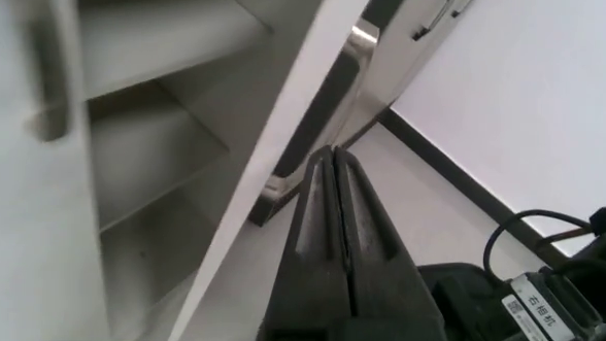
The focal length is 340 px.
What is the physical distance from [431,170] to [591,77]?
44.9cm

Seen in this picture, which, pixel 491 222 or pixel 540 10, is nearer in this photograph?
pixel 540 10

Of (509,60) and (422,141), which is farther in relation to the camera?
(422,141)

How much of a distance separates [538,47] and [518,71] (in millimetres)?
62

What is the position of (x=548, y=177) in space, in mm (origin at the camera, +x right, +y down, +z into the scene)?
(641, 19, 862)

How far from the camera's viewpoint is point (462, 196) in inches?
40.95

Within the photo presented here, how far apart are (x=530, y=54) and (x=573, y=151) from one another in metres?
0.267

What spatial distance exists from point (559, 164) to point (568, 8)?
0.367m

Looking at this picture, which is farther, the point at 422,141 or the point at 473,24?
the point at 422,141

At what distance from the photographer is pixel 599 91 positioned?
724mm

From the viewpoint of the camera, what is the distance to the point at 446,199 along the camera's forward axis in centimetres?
101.0

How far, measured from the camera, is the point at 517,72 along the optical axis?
79.0 cm

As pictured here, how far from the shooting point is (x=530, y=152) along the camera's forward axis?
85.9 centimetres

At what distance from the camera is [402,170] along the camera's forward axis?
1.002 metres

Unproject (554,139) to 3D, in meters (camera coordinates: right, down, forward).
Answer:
(0.622, -0.076, 0.815)

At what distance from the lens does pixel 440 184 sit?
3.391 feet

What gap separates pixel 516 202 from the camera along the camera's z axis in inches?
37.01

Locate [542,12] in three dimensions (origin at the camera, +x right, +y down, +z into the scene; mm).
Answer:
(514, -339, 709)

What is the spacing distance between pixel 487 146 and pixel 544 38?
0.293 m

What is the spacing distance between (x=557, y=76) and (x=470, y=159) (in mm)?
291

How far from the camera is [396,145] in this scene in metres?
1.049
